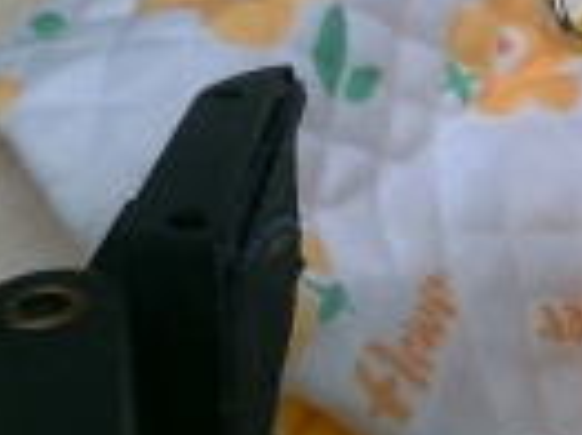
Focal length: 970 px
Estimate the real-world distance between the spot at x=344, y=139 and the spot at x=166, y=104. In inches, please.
About 1.1 inches.
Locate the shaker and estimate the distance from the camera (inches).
The camera can't see the shaker from here.
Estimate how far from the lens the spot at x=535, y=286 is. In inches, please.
I'd say 5.6 inches.
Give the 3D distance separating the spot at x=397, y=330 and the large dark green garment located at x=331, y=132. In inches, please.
I don't see the large dark green garment anywhere in the frame.
